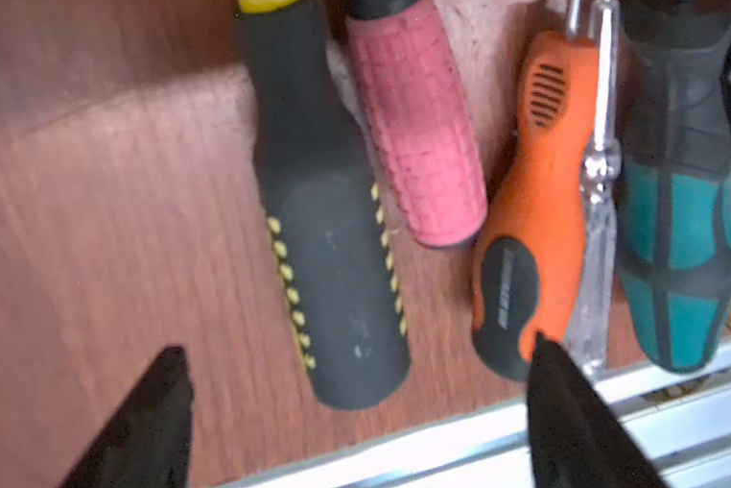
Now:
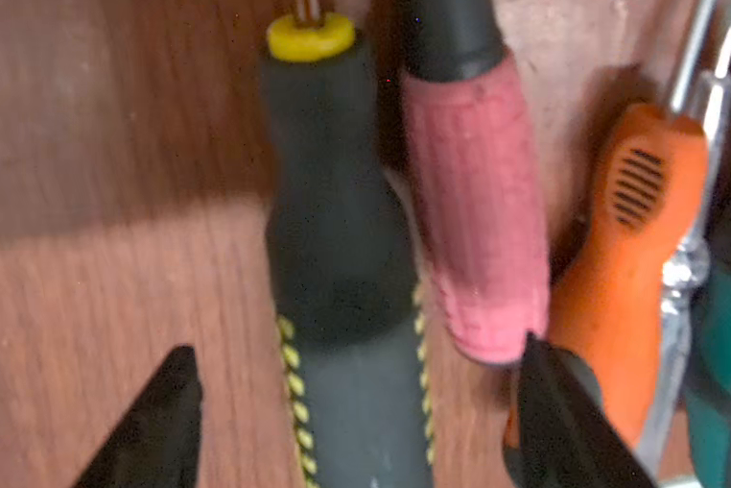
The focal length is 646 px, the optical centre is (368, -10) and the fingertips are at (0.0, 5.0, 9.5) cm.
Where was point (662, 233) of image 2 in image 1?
[571, 130]
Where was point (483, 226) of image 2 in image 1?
[420, 130]
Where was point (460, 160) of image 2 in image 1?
[395, 78]
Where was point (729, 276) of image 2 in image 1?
[635, 163]
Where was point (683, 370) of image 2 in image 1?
[613, 252]
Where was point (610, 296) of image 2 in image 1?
[536, 186]
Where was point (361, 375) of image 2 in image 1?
[336, 258]
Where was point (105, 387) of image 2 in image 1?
[137, 311]
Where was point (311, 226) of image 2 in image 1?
[286, 142]
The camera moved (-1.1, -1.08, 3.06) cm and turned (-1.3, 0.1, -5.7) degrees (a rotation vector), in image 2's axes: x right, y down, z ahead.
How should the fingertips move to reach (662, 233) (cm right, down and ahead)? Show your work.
Match in image 1: (571, 130)
Lens distortion: small
Corrected for the turn = (571, 130) rotated by (1.3, -0.1, 5.7) degrees = (555, 134)
Parallax in x = 555 - 662 = -107 px
Pixels from centre = 555 - 368 = 187 px
Depth = (focal length * move right - pixels from centre * move ahead) / parallax = (646 * (-1.1) - 187 * 3.06) / (-107) = (-710.6 - 572.22) / (-107) = -1282.82 / (-107) = 12.0 cm
Right of the camera ~ 5.5 cm
Down from the camera ~ 4.2 cm
Offset = (right, down, depth) - fingertips = (5.5, 4.2, 12.0) - (0.0, 5.0, 9.5) = (5.5, -0.8, 2.5) cm
Between the fingers? no
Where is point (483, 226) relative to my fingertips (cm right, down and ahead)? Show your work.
Match in image 1: (420, 130)
Lens distortion: small
Corrected for the turn = (420, 130) rotated by (1.3, -0.1, 5.7) degrees = (405, 119)
Parallax in y = 119 - 226 = -107 px
Pixels from centre = 119 - (-10) = 129 px
Depth = (focal length * move down - pixels from centre * move ahead) / parallax = (646 * (-1.08) - 129 * 3.06) / (-107) = (-697.68 - 394.74) / (-107) = -1092.42 / (-107) = 10.2 cm
Right of the camera ~ 1.8 cm
Down from the camera ~ 3.5 cm
Offset = (right, down, depth) - fingertips = (1.8, 3.5, 10.2) - (0.0, 5.0, 9.5) = (1.8, -1.5, 0.7) cm
Between the fingers? maybe
